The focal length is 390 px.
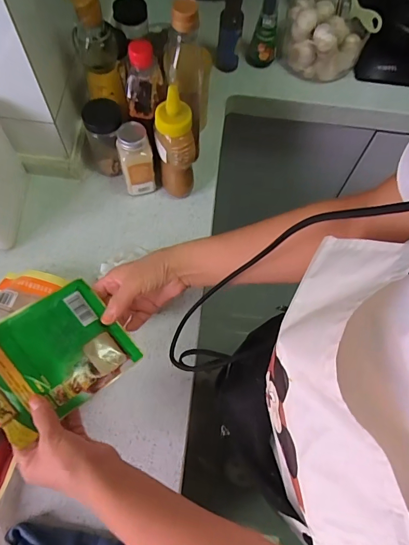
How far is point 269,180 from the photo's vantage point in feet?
3.501

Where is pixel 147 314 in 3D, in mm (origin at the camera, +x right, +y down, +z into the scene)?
(-74, 55, 495)

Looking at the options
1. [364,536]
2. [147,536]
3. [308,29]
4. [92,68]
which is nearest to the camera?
[364,536]

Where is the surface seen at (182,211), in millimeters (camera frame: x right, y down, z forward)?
(-37, -101, 662)

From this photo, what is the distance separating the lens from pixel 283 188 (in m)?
1.082

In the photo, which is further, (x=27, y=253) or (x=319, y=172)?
(x=319, y=172)

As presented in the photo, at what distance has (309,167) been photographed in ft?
3.328

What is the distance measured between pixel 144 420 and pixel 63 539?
0.163 m

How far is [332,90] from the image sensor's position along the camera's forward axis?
0.799m

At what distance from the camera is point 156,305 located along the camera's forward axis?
0.487 meters

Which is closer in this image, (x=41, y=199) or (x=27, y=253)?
(x=27, y=253)

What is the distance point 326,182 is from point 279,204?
0.136 meters

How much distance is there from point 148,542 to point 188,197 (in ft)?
1.657

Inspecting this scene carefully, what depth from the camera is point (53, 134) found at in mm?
606

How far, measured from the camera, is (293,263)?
1.421 feet

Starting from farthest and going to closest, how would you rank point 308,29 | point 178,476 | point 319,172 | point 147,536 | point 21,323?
point 319,172 > point 308,29 > point 178,476 > point 21,323 > point 147,536

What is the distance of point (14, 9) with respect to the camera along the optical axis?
1.467ft

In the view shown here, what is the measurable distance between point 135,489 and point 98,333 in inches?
6.79

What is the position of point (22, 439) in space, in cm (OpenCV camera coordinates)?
(-17.8, 16.4, 36.6)

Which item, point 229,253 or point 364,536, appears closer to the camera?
point 364,536

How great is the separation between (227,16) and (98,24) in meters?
0.288

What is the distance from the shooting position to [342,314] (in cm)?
21.7

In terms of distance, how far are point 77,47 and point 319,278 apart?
0.481 metres
